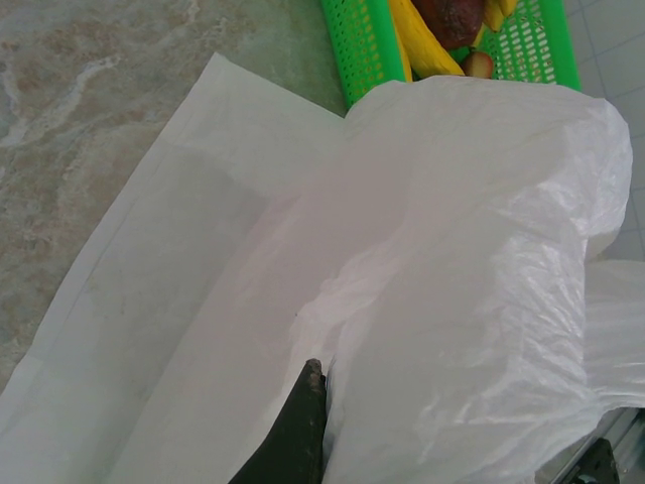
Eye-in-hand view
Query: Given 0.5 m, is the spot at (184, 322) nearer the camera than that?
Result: Yes
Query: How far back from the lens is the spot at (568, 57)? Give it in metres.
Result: 0.396
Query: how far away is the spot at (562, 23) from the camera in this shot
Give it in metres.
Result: 0.394
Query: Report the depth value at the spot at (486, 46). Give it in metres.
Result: 0.441
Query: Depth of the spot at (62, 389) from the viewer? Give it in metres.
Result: 0.227
